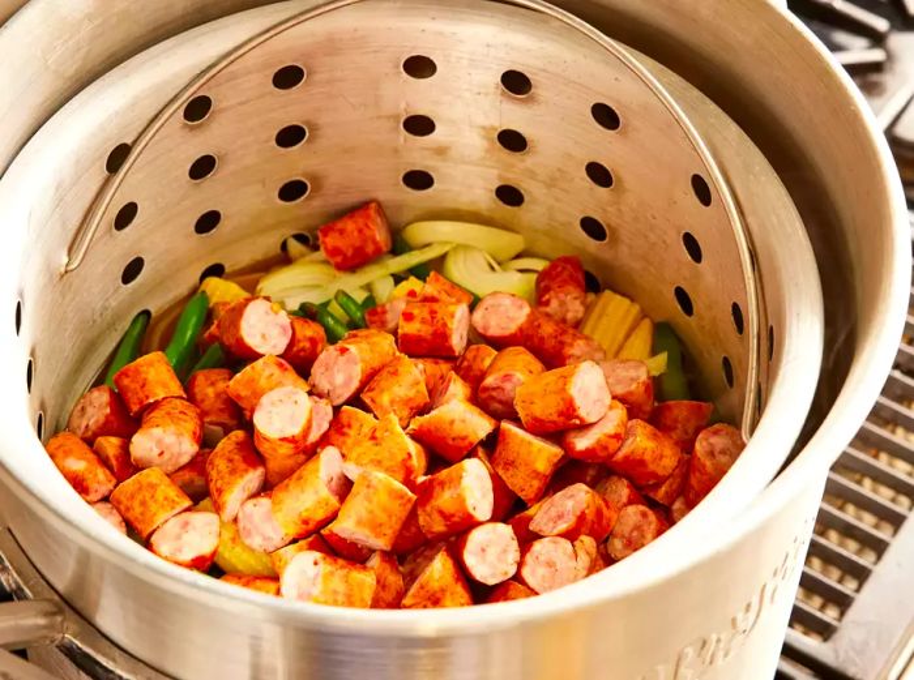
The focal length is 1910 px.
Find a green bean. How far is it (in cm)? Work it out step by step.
Pixel: (187, 332)
Edge pixels: (175, 372), (203, 291)
Apparent size = √((203 − 175)² + (372 − 291)²) = 86 px
True size ≈ 3.9 cm
Distance from the camera = focal length × true size / apparent size = 1910 × 3.9 / 86 = 86.6 cm
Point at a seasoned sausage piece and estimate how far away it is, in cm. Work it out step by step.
Pixel: (327, 581)
Edge pixels: (282, 573), (374, 587)
Apparent size = √((374 − 282)² + (587 − 573)²) = 93 px
True size ≈ 3.6 cm
Distance from the camera = focal length × true size / apparent size = 1910 × 3.6 / 93 = 73.9 cm
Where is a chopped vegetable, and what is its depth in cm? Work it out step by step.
Pixel: (466, 236)
Edge pixels: (404, 230), (525, 244)
Apparent size = √((525 − 404)² + (244 − 230)²) = 122 px
True size ≈ 5.8 cm
Distance from the camera = focal length × true size / apparent size = 1910 × 5.8 / 122 = 90.8 cm
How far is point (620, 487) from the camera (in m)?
0.807
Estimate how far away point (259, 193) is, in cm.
88.6
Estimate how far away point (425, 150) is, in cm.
88.7
